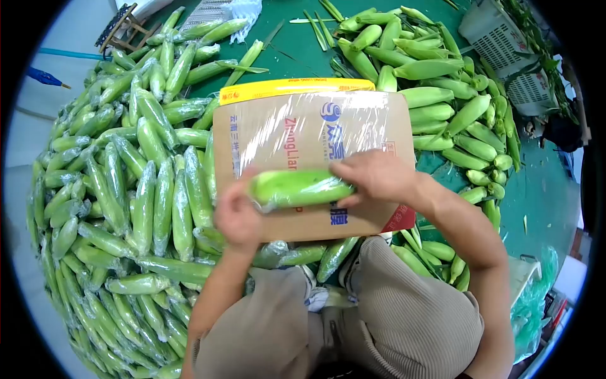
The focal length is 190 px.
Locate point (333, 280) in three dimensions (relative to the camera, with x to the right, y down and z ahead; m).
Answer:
(0.108, 0.305, 0.593)

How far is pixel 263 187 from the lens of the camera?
1.015ft

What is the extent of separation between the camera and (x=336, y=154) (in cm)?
36.8

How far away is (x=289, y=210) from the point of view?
0.383 m

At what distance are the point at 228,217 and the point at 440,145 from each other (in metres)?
0.633

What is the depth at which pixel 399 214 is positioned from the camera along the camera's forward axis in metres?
0.372

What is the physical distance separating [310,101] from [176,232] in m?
0.422

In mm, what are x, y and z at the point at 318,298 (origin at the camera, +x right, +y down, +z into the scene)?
(54, 326, 515)

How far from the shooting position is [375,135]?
35.7cm

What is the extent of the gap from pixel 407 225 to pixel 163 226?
56.9 cm

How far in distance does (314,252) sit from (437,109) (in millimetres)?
564

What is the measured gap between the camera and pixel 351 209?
37.5cm

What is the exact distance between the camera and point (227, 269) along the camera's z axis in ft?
0.978

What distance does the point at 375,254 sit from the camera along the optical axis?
1.148 feet

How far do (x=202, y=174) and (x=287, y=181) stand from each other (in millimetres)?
249

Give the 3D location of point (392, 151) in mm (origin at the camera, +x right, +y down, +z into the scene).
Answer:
(187, -78, 359)

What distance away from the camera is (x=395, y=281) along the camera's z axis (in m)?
0.259
